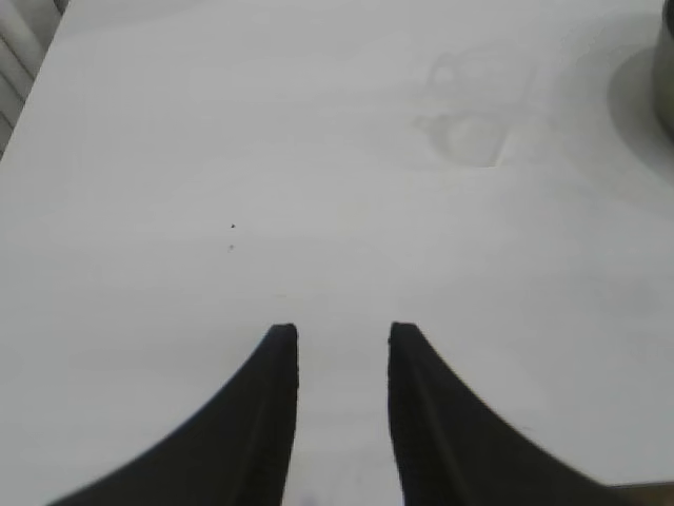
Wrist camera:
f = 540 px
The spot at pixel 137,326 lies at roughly 0.390 metres from the camera.
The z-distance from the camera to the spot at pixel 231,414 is 0.083 metres.
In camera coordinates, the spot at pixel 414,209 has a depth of 0.425 metres.
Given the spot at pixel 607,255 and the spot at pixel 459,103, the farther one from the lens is the spot at pixel 459,103.
